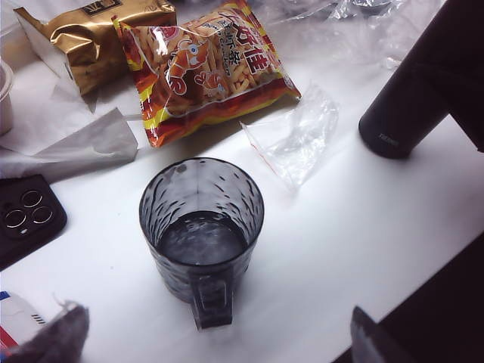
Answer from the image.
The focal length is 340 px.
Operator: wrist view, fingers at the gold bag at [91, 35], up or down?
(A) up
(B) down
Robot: A
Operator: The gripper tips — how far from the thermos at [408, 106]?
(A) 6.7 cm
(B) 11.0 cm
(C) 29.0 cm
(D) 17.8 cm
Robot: C
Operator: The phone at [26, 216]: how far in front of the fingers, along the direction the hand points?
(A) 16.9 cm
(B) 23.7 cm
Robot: A
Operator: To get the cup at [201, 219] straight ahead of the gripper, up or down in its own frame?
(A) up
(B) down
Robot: B
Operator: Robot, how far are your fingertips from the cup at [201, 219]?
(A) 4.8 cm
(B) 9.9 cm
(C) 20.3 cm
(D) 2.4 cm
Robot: C
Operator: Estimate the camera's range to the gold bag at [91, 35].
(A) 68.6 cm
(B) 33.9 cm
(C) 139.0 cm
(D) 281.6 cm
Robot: B
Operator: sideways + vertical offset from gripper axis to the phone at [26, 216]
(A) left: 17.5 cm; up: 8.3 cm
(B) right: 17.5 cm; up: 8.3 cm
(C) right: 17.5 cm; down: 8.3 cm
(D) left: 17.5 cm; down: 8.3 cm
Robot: D
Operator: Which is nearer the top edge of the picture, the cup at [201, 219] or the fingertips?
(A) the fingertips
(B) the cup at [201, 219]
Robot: B
